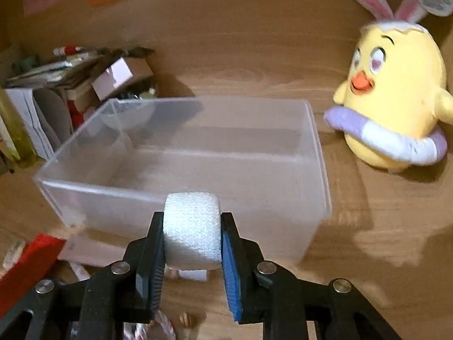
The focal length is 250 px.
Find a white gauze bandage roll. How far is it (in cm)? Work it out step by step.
Pixel: (191, 214)
Edges: (191, 192), (192, 269)
Span in pixels = sqrt((192 - 191)**2 + (269 - 192)**2) = 77 px
True span ~ 3.5 cm
Distance from the camera = focal length * true span / span in pixels = 250 * 3.5 / 77 = 11.4 cm
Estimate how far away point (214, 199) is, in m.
0.114
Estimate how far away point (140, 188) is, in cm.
29.4
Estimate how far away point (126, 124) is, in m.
0.344
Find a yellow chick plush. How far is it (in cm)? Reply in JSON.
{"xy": [393, 97], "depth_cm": 18.0}
